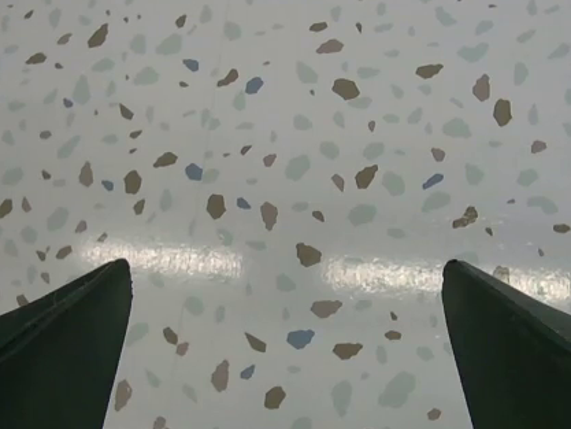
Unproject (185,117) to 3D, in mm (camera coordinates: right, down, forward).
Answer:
(-78, -76, 420)

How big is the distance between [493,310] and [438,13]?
344 millimetres

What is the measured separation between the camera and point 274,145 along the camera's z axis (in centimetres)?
40.0

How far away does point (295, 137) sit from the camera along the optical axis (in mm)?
399

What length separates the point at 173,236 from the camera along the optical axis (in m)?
0.396

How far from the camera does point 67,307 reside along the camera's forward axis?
4.25 inches

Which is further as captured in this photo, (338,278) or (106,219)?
(106,219)

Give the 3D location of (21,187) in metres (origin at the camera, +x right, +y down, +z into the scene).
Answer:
(-0.212, -0.022, 0.431)

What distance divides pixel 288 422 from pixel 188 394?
71 millimetres

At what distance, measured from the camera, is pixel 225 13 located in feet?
1.434

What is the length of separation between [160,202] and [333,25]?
190 millimetres

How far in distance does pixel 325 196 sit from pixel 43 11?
1.008 feet

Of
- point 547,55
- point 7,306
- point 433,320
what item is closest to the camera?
point 433,320

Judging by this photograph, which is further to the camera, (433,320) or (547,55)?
(547,55)

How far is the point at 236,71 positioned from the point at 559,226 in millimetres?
259

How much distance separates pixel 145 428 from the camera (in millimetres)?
366

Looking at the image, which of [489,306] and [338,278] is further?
[338,278]

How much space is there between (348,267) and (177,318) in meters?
0.125

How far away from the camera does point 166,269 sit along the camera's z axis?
15.41 inches

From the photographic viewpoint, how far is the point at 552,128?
1.198 feet

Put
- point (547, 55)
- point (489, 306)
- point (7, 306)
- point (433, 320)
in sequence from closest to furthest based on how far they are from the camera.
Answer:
point (489, 306) → point (433, 320) → point (547, 55) → point (7, 306)

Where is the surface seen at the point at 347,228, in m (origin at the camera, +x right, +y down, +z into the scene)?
(0.043, 0.009, 0.375)

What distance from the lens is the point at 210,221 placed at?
39.4 centimetres
